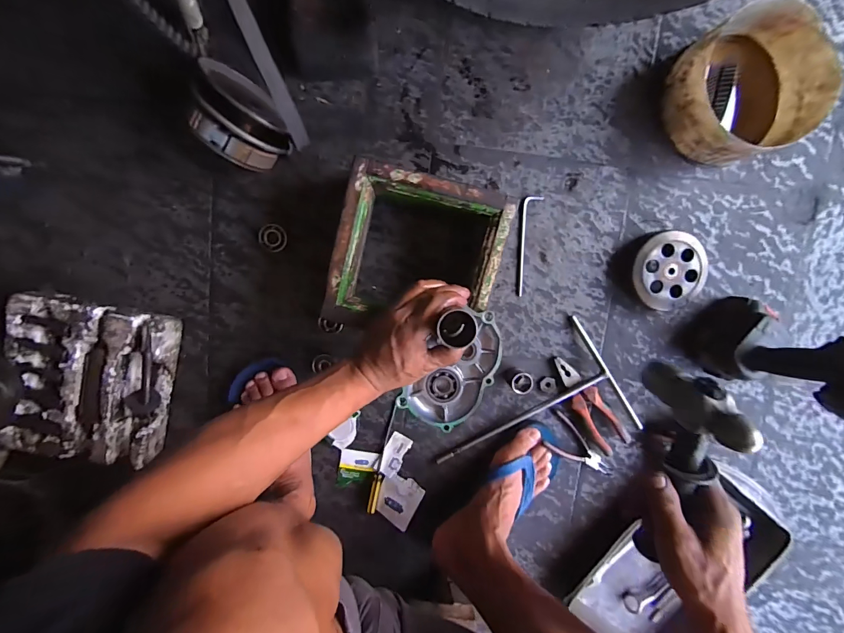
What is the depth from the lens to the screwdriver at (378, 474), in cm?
59.0
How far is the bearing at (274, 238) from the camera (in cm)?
53.3
